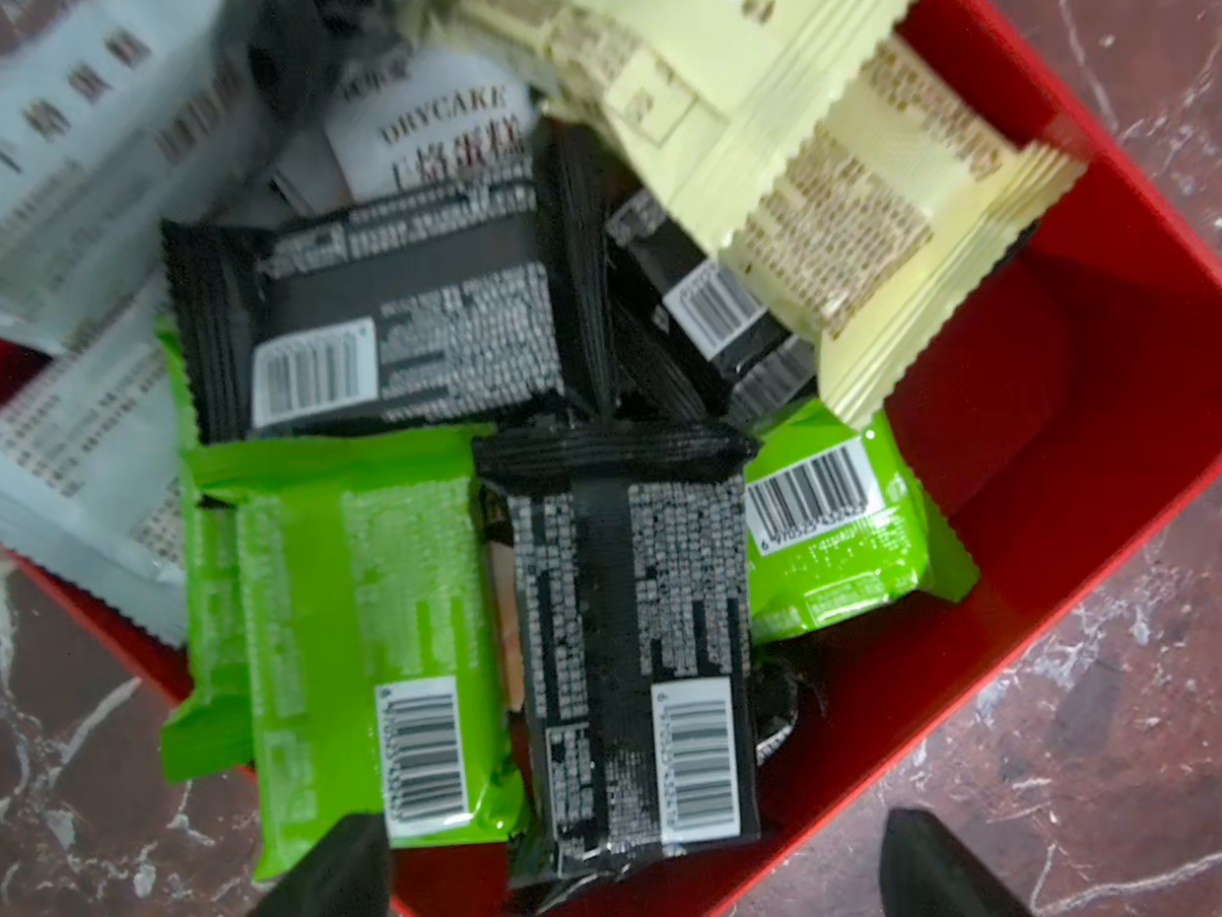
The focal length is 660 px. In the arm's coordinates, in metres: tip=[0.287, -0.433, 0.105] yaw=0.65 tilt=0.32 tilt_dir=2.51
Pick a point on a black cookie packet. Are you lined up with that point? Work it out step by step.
Black cookie packet: at (421, 308)
Where the gripper would land: (646, 734)
Gap right in the picture ≈ -0.043 m
Gap up in the picture ≈ 0.071 m
Picture right, in the arm's axes = (cos(yaw), sin(yaw)) = (cos(0.65), sin(0.65)) = (0.796, 0.605)
Picture up, in the arm's axes = (-sin(yaw), cos(yaw)) = (-0.605, 0.796)
Move = gap right × picture right + gap up × picture up = -0.043 × (0.796, 0.605) + 0.071 × (-0.605, 0.796) = (-0.077, 0.031) m
Goal = tip + move = (0.287, -0.433) + (-0.077, 0.031) = (0.210, -0.402) m
Distance to move = √((-0.077)² + 0.031²) = 0.083 m
Lined up (within 0.02 m)? 0.083 ≥ 0.02, so no
